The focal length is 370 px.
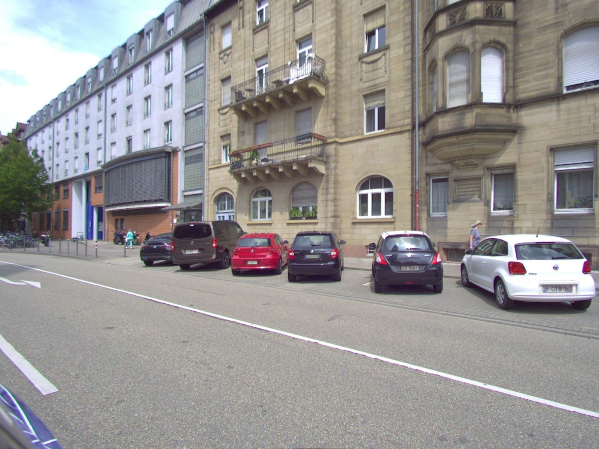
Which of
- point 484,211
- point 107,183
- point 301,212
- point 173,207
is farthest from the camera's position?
point 107,183

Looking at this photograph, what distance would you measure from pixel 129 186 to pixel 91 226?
13.6 meters

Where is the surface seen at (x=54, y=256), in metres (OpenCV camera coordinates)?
(-15.96, 2.01, 25.15)

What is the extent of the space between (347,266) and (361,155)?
208 inches

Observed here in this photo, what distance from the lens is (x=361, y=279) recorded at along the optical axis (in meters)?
11.7

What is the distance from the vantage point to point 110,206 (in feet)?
114

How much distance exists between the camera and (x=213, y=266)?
48.4 ft

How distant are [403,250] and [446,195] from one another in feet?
21.7

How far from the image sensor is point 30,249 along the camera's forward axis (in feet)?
105

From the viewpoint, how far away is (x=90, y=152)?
41295 millimetres

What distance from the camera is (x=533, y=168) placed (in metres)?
12.0

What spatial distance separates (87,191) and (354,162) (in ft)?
132

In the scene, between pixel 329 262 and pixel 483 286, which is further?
pixel 329 262

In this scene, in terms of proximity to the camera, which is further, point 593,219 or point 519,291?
point 593,219

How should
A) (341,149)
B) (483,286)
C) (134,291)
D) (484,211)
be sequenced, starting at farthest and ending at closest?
(341,149)
(484,211)
(134,291)
(483,286)

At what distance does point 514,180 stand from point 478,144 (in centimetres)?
200

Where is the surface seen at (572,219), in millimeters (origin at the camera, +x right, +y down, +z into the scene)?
(8495, -139, 11238)

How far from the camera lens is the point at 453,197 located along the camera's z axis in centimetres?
1390

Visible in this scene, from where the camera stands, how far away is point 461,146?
42.3 feet

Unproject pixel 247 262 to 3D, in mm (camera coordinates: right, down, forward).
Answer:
(-1700, 1213, 12385)

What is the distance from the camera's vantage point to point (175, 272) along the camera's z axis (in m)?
14.9

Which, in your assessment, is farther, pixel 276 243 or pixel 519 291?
pixel 276 243

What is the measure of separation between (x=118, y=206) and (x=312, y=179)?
73.3 feet
